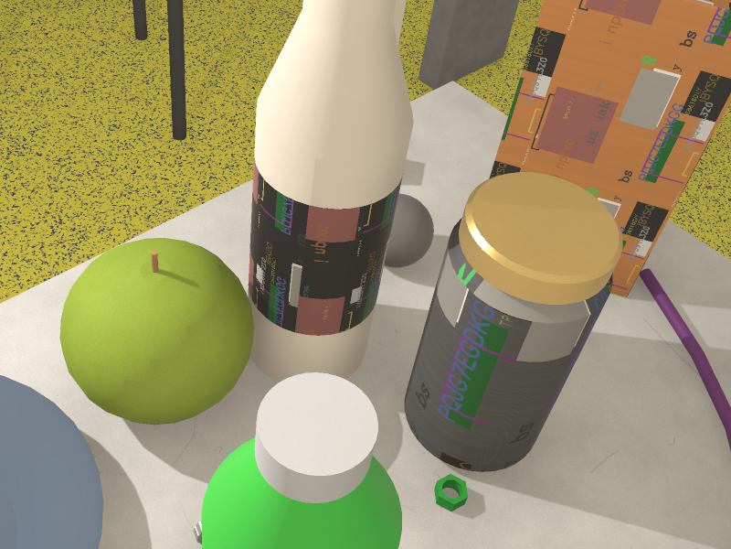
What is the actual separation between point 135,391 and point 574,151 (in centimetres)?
23.6

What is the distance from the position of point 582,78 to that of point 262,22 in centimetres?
180.1

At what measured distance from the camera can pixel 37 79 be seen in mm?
1798

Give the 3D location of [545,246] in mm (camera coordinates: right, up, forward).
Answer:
(64, 10, 298)

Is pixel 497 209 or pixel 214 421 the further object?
pixel 214 421

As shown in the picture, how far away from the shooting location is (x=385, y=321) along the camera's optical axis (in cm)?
43.5

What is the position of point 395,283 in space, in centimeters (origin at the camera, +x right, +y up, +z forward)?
(1.6, -0.5, 45.5)

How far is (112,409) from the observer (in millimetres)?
343

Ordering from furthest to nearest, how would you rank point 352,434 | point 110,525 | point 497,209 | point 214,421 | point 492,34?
point 492,34 > point 214,421 > point 110,525 > point 497,209 > point 352,434

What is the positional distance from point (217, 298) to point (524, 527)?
0.164m

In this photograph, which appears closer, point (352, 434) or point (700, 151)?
point (352, 434)

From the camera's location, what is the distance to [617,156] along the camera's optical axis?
41.0 cm

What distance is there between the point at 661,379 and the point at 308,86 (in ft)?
0.826

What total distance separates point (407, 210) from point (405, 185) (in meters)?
0.078

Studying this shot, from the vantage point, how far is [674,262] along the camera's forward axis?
49.6 centimetres

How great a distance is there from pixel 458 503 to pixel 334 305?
10.0 centimetres

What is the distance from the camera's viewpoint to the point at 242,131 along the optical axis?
1767 millimetres

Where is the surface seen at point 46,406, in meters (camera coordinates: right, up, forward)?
(-0.134, -0.055, 0.353)

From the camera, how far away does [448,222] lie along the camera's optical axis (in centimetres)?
49.4

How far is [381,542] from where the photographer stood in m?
0.228

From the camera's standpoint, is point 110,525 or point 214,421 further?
point 214,421

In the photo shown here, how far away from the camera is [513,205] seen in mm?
311

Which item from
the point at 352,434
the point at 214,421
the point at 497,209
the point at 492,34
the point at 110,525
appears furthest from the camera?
the point at 492,34
